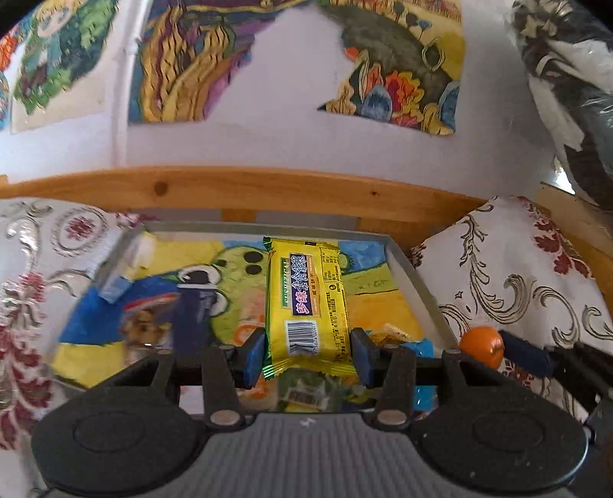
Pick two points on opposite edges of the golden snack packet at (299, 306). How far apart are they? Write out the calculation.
Actual size ≈ 4.8 cm
Opposite edges: (266, 307), (346, 305)
Size in the image = √((346 - 266)² + (307 - 305)²) = 80 px
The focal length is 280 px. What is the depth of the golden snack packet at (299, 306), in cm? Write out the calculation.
Depth = focal length × actual size / size in the image = 280 × 4.8 / 80 = 16.8 cm
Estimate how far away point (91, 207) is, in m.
0.278
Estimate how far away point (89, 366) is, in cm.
16.8
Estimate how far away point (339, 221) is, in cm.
39.0
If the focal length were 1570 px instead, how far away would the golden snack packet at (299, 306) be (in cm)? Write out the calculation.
Depth = focal length × actual size / size in the image = 1570 × 4.8 / 80 = 94.2 cm
